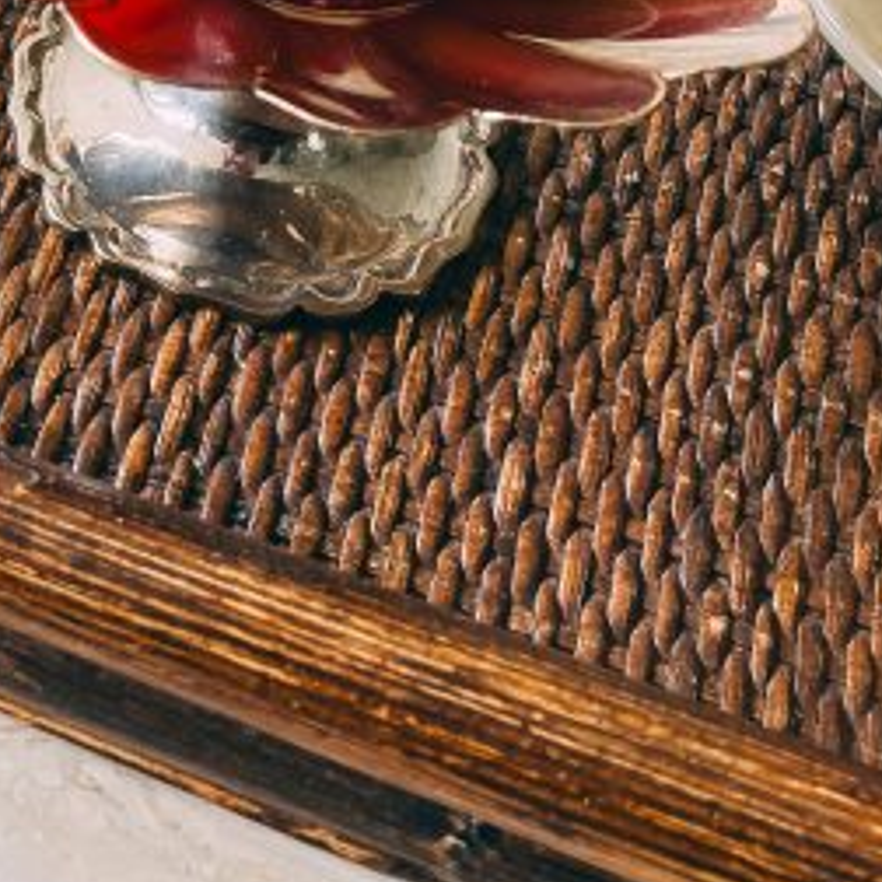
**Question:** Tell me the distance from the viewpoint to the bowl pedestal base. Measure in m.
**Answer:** 0.504 meters

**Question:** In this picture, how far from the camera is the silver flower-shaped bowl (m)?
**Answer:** 0.456 meters

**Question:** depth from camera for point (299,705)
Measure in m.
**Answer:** 0.437 meters

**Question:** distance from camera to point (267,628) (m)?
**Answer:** 0.437 meters

